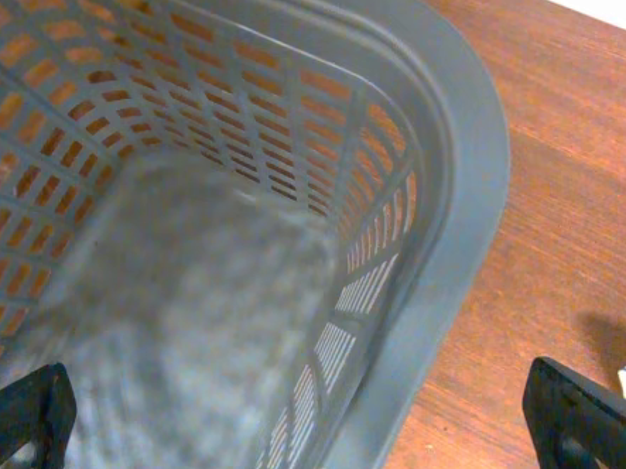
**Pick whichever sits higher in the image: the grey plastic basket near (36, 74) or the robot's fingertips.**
The grey plastic basket near (36, 74)

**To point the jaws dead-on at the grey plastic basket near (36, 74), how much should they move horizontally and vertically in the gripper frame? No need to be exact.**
Left 0.17m, up 0.03m

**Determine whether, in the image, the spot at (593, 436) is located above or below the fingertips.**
Below

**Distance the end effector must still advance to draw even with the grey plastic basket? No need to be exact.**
0.24m

